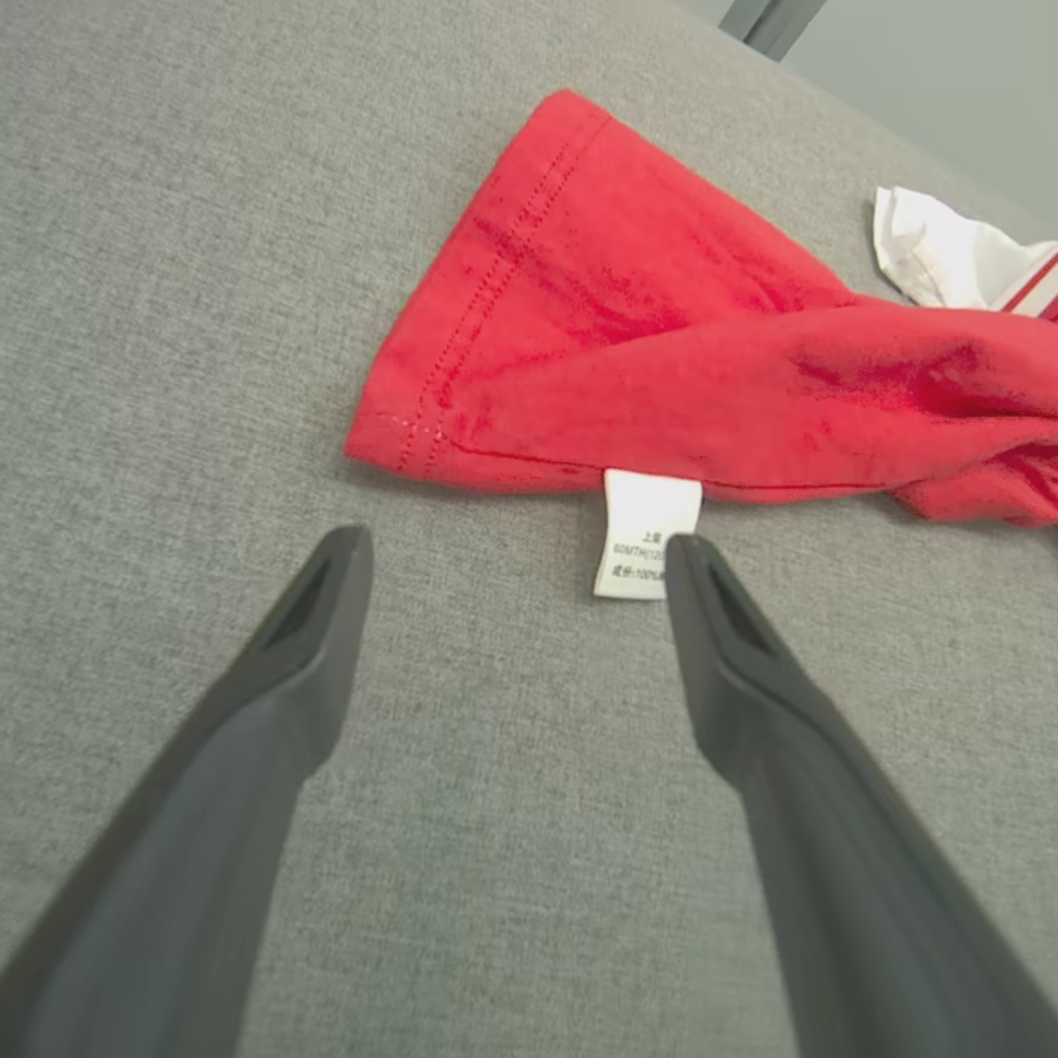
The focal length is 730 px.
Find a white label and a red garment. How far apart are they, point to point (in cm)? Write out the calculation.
White label: pixel (652, 500), depth ~ 17.4 cm
Red garment: pixel (658, 392), depth ~ 17.6 cm
Difference in the image plane ~ 2.6 cm
Depth difference = 17.6 - 17.4 = 0.2 cm
Straight-line distance = sqrt(difference in the image plane**2 + depth difference**2) = sqrt(2.6**2 + 0.2**2) = 2.6 cm
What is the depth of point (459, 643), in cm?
15.9
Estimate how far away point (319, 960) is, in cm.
13.4
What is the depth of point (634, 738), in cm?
16.8
